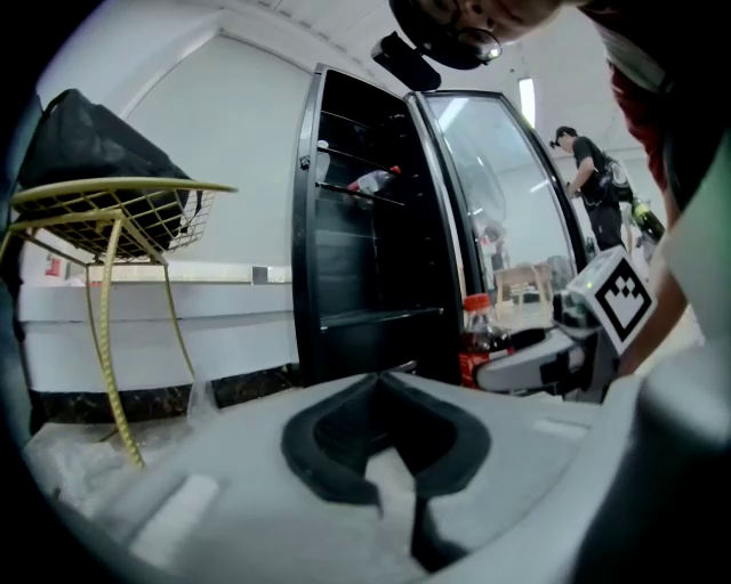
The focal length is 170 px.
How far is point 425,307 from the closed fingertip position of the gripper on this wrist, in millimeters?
396

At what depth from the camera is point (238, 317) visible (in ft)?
1.64

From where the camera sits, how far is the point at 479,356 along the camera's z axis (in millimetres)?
157

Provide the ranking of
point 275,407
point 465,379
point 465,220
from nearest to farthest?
point 275,407, point 465,379, point 465,220

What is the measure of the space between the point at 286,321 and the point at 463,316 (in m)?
0.61

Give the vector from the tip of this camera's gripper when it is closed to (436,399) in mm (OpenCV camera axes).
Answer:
(23, 0, -38)

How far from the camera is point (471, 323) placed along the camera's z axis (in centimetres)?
18.0

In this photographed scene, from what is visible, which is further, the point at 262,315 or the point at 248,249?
the point at 248,249

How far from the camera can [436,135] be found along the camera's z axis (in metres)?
0.39

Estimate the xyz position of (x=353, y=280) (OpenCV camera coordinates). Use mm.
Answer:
(-64, -35, 618)

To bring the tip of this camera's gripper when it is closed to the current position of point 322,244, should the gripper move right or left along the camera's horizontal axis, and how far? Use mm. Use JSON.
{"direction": "left", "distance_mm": 175}

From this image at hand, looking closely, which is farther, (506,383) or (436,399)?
(506,383)

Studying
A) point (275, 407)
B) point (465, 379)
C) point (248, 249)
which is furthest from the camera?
point (248, 249)

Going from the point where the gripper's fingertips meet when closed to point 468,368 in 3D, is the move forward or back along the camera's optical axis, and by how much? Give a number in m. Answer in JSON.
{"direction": "forward", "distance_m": 0.054}

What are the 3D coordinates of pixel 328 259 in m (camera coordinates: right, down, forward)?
(-0.147, -0.104, 0.579)

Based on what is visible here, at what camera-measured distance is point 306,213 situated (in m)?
0.24

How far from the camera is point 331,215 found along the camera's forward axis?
0.60 m

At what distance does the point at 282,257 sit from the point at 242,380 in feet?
1.93

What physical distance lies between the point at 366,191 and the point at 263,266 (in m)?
0.58

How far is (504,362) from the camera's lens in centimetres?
13.1

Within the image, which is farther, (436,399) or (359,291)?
(359,291)

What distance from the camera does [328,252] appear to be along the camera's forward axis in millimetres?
581

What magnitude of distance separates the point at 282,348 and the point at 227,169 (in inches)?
36.26

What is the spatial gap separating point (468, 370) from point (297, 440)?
0.18m

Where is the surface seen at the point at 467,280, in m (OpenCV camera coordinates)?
(0.220, -0.022, 0.364)

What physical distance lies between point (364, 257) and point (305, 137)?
1.450 ft

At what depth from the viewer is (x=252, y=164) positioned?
710 millimetres
